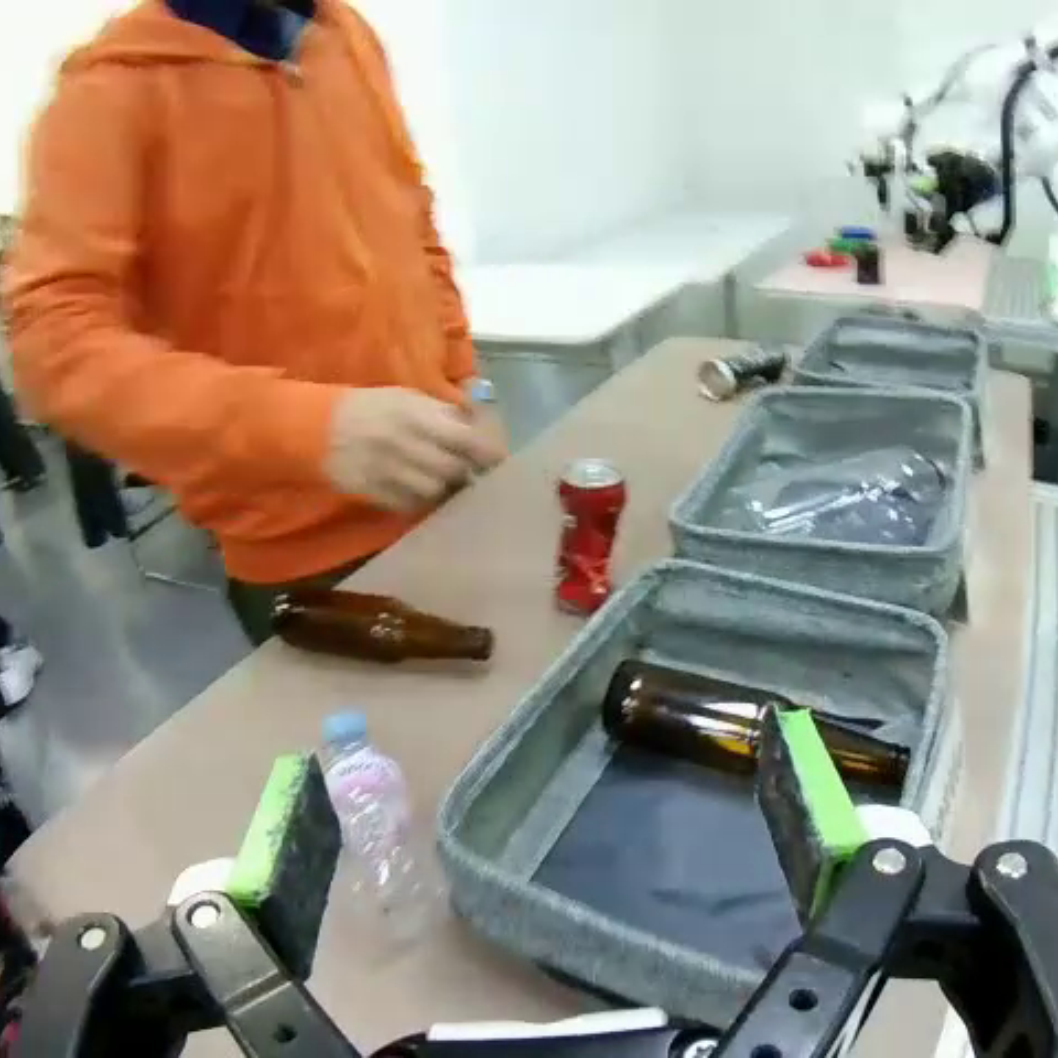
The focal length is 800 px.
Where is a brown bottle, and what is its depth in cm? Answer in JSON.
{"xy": [318, 618], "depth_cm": 64.4}
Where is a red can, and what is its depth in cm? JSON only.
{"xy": [591, 486], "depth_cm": 60.4}
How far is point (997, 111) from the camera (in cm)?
79.5
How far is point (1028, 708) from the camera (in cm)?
63.4
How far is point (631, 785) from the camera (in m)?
0.486
